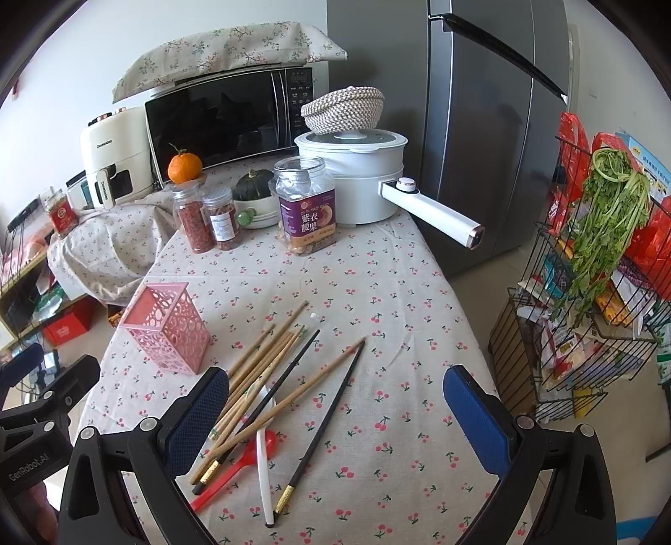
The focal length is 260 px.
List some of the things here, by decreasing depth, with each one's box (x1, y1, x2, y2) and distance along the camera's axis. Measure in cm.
1. black microwave oven: [145, 67, 314, 184]; 49.3 cm
2. plastic jar: [203, 185, 242, 251]; 43.1 cm
3. plastic jar: [172, 181, 214, 254]; 39.7 cm
4. woven basket: [301, 86, 384, 135]; 39.0 cm
5. plastic jar: [274, 156, 336, 255]; 38.6 cm
6. wooden chopstick: [190, 328, 303, 485]; 26.0 cm
7. pink plastic basket: [119, 282, 210, 374]; 23.0 cm
8. wooden chopstick: [201, 337, 365, 466]; 22.3 cm
9. red plastic spoon: [190, 429, 276, 512]; 21.6 cm
10. black chopstick: [273, 342, 365, 520]; 19.8 cm

